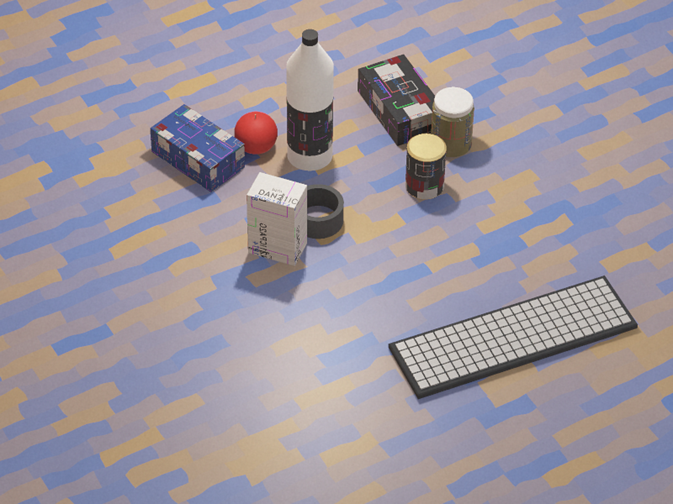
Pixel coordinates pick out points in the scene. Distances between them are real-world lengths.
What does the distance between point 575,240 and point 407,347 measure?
0.424 meters

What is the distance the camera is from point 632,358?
4111mm

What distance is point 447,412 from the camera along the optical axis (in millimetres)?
4022

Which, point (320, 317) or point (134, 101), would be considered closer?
point (320, 317)

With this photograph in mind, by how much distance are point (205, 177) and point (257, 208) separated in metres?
0.223

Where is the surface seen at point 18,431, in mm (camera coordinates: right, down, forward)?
(-551, 311, 3986)

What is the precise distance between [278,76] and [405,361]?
0.793m

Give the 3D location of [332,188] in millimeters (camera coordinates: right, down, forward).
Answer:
(-7, -119, 4325)

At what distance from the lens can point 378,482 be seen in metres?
3.918

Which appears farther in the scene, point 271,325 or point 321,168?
point 321,168

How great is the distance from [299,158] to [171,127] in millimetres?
252

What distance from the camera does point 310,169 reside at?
442.1 centimetres

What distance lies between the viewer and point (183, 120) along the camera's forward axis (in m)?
4.422

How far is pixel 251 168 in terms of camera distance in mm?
4427

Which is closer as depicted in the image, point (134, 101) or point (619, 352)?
point (619, 352)

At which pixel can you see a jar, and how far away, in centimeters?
(453,120), 437.5 centimeters

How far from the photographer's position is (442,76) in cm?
461.0

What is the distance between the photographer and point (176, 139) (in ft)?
14.389
